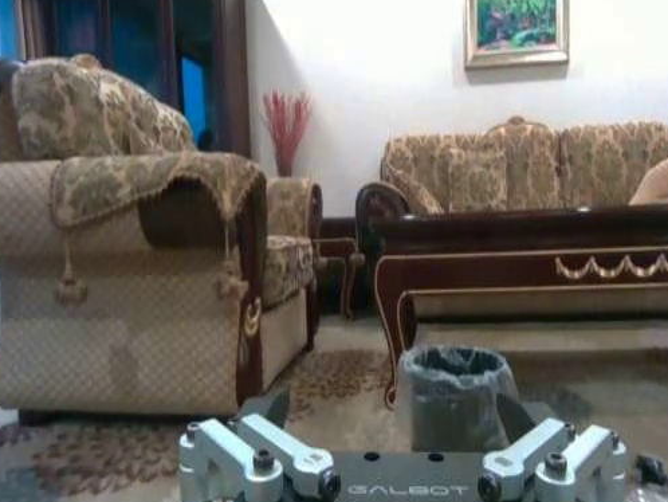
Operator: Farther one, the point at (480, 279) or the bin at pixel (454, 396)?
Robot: The point at (480, 279) is further.
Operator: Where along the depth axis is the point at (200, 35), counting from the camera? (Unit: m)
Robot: 3.337 metres, roughly.
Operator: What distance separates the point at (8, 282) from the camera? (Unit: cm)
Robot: The camera is 154.6 centimetres from the point at (8, 282).
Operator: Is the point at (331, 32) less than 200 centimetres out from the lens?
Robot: no
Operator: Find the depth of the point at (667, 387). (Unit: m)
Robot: Roughly 1.452 metres.
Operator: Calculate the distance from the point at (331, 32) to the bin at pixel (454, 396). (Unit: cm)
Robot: 305.7 centimetres
